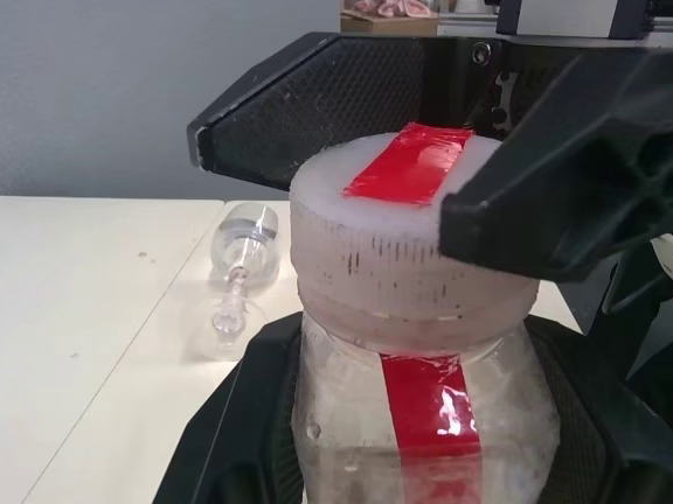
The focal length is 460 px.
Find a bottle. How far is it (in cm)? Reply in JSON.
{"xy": [425, 425], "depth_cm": 6.3}
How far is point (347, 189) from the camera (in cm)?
6.2
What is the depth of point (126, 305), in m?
0.433
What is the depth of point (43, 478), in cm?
28.7
